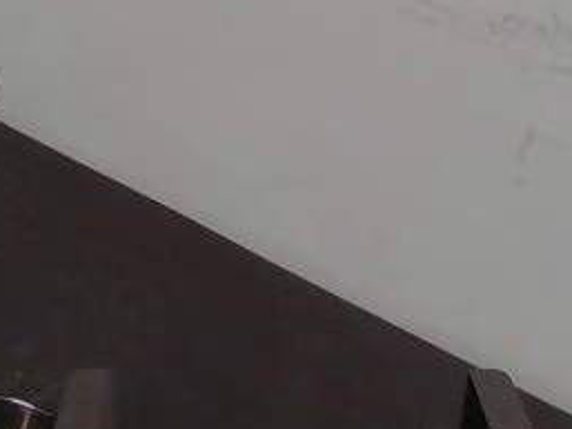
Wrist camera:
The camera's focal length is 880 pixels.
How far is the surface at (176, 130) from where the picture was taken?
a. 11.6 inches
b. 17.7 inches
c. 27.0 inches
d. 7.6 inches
b.
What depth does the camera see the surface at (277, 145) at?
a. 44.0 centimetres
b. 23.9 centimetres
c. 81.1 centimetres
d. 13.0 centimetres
a.
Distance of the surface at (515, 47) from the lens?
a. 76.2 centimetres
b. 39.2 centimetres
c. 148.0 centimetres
b.
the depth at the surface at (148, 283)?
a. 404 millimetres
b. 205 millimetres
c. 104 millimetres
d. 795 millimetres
a.
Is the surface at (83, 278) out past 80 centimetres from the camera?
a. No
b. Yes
a.
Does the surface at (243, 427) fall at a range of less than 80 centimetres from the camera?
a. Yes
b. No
a.
